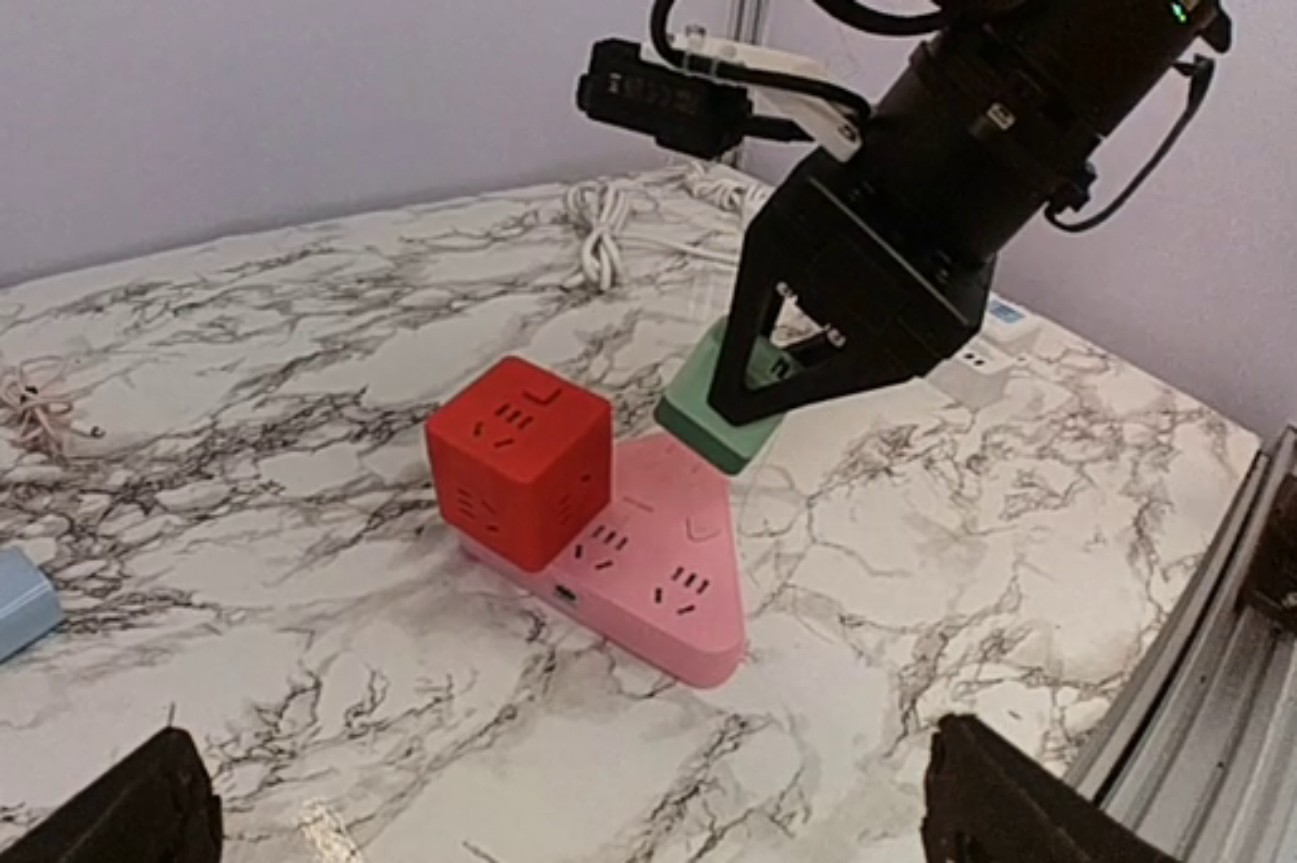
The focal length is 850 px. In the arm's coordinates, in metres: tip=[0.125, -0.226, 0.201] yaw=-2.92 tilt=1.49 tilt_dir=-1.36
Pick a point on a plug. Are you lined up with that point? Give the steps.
Plug: at (717, 422)
Going straight down, the gripper lands: below the picture
Gap right in the picture ~ 0.062 m
Gap up in the picture ~ 0.193 m
Picture right, in the arm's axes = (cos(yaw), sin(yaw)) = (cos(-2.92), sin(-2.92)) = (-0.976, -0.220)
Picture up, in the arm's axes = (-sin(yaw), cos(yaw)) = (0.220, -0.976)
Move = gap right * picture right + gap up * picture up = 0.062 * (-0.976, -0.220) + 0.193 * (0.220, -0.976) = (-0.018, -0.202) m
New position = tip + move = (0.125, -0.226) + (-0.018, -0.202) = (0.107, -0.428) m
Length of the move = sqrt((-0.018)**2 + (-0.202)**2) = 0.203 m
Lined up (within 0.02 m)? 0.203 >= 0.02, so no
